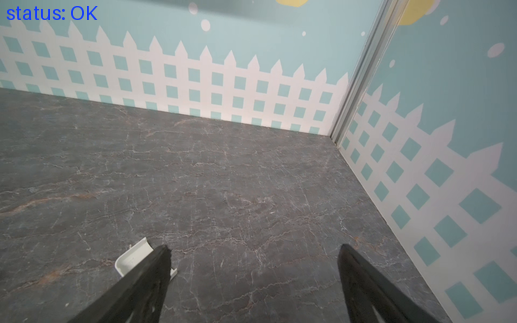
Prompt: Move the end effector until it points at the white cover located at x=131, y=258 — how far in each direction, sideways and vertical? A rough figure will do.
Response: Left by 13 centimetres and down by 10 centimetres.

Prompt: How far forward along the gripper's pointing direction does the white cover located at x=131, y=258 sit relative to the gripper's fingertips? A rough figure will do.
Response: 7 centimetres.

